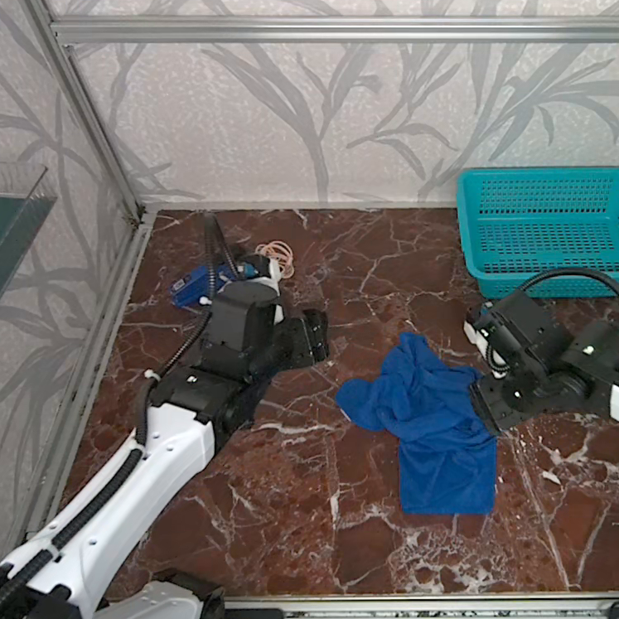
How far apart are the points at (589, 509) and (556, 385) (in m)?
0.399
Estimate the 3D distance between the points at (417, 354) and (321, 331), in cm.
26.8
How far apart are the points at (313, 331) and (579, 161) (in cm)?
71.8
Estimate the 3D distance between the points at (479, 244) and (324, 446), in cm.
49.0
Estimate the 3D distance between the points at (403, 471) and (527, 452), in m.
0.191
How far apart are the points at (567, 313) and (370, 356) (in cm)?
35.9
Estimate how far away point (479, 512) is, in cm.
86.3
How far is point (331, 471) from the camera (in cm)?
90.1
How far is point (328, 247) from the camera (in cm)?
118.9
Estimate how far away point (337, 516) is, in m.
0.861
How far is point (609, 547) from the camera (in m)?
0.835
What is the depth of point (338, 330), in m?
1.071
